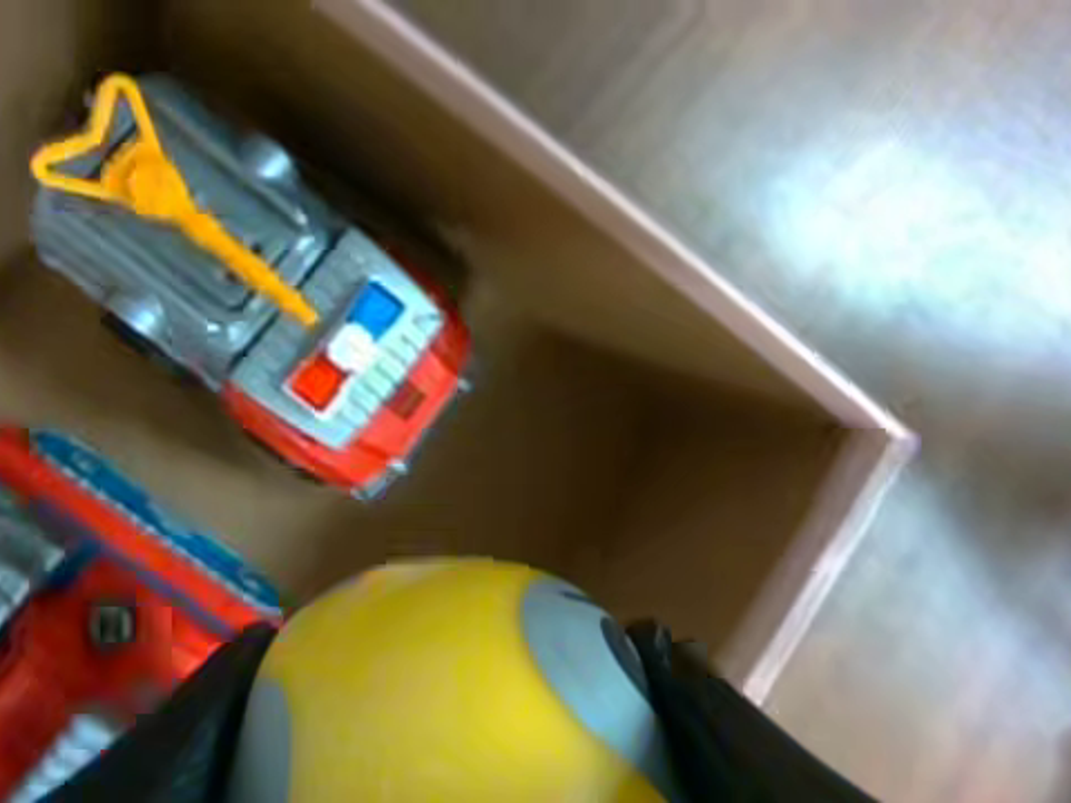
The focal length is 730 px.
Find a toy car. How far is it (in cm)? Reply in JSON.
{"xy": [242, 282], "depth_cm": 14.3}
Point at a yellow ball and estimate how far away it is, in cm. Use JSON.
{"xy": [449, 688], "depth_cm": 6.8}
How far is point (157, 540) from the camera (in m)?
0.17
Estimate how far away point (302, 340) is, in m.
0.15
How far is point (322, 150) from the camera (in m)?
0.20
